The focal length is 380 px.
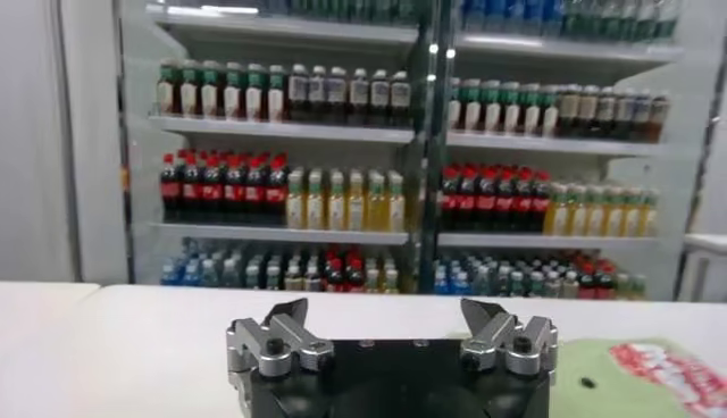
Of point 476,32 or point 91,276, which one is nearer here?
point 476,32

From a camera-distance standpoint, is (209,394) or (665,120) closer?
(209,394)

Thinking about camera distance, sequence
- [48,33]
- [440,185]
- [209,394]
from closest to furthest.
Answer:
[209,394]
[440,185]
[48,33]

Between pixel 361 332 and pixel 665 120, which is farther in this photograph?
pixel 665 120

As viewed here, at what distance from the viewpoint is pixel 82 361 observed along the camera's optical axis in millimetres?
413

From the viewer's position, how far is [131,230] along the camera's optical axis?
3.938ft

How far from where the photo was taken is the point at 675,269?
1372 millimetres

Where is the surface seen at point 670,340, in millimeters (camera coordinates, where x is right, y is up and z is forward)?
(426, -173, 515)

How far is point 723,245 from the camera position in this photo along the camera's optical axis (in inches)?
45.62

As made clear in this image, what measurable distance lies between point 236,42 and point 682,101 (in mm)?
1685

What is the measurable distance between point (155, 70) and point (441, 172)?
1.08 meters

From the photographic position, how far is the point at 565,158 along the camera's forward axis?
170.0 centimetres

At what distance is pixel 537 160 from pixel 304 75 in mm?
1088

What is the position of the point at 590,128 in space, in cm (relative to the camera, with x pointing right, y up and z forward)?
(85.3, 32.4, 140.0)

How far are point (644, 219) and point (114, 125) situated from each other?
2.33 m

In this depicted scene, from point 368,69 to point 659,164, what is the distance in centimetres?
121.0

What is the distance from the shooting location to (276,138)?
61.03 inches

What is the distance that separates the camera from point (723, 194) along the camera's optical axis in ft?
7.28

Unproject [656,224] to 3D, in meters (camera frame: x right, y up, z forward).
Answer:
(1.124, -0.035, 1.427)

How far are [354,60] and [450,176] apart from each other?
23.97 inches

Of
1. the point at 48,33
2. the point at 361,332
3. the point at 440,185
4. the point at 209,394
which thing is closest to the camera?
the point at 209,394

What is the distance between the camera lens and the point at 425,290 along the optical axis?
1.31 m

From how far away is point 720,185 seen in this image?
221.1cm
